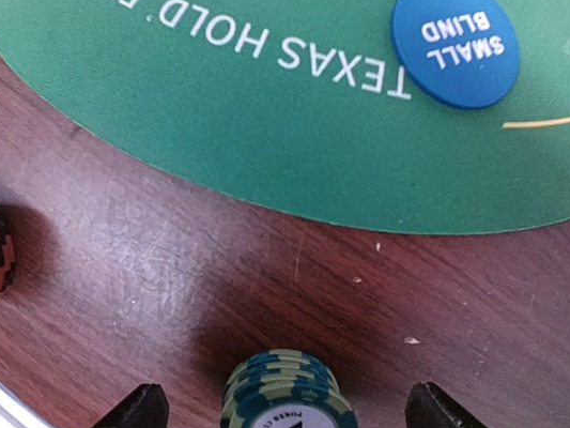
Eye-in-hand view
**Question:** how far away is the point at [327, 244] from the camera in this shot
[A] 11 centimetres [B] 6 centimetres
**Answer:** A

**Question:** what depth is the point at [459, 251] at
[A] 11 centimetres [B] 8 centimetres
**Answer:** A

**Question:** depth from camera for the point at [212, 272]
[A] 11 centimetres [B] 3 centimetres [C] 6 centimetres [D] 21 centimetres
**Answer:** A

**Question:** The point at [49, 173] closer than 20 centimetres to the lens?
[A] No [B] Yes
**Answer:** B

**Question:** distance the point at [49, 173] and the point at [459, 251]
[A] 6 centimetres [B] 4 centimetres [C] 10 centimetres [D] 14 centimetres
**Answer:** D

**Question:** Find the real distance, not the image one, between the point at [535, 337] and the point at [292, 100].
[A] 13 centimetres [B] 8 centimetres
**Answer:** A

